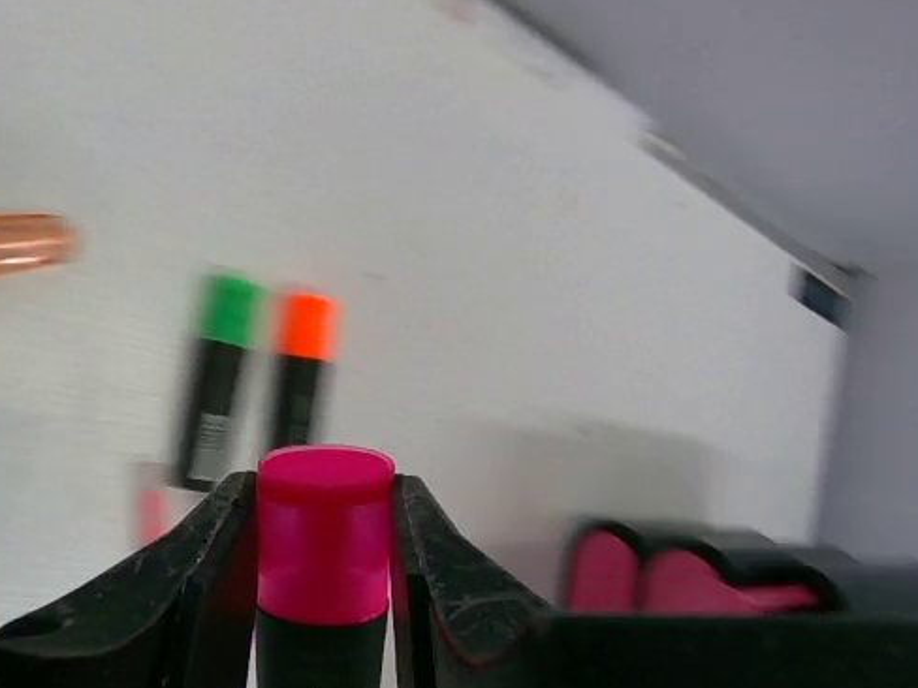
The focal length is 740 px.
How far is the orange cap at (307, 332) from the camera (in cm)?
39.5
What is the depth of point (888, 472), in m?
0.751
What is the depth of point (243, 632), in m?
0.114
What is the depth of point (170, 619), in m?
0.077
